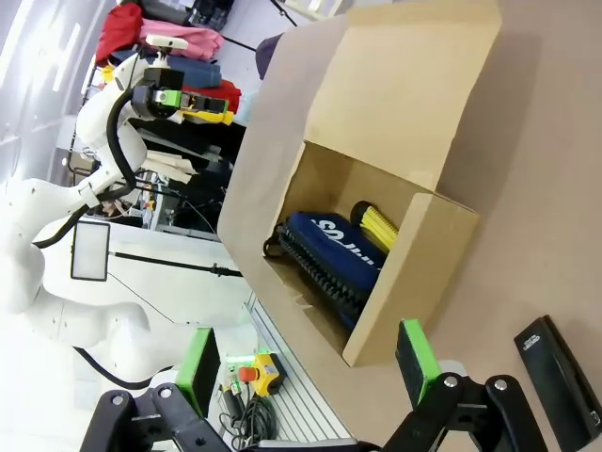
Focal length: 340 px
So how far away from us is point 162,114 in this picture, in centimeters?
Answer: 50.8 centimeters
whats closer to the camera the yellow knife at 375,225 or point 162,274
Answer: The yellow knife at 375,225
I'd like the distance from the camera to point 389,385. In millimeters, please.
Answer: 366 millimeters
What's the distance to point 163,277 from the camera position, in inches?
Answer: 74.8 inches
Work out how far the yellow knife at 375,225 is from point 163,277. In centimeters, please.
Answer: 176.5 centimeters
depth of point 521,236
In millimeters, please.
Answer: 265 millimeters
